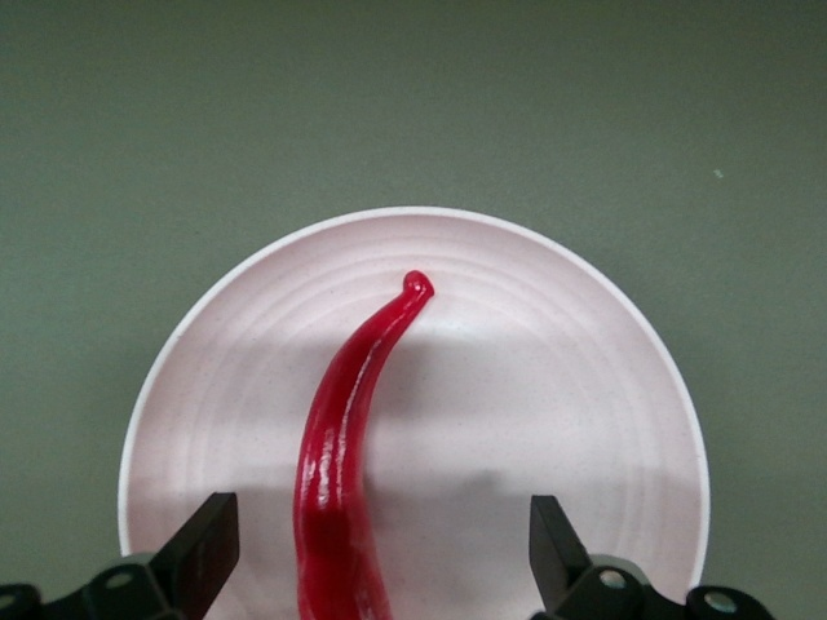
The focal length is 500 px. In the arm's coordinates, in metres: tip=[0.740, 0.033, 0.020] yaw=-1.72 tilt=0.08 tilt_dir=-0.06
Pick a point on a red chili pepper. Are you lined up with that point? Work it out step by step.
Red chili pepper: at (340, 580)
Where the gripper would land: (390, 482)
Error right in the picture ≈ -0.015 m
Error up in the picture ≈ -0.021 m
Picture right, in the arm's axes = (cos(yaw), sin(yaw)) = (cos(-1.72), sin(-1.72)) = (-0.149, -0.989)
Picture up, in the arm's axes = (-sin(yaw), cos(yaw)) = (0.989, -0.149)
Move = error right × picture right + error up × picture up = -0.015 × (-0.149, -0.989) + (-0.021) × (0.989, -0.149) = (-0.019, 0.018) m
New position = tip + move = (0.740, 0.033) + (-0.019, 0.018) = (0.721, 0.051) m
Length of the move = √((-0.019)² + 0.018²) = 0.026 m
Lined up (within 0.02 m)? 0.026 ≥ 0.02, so no
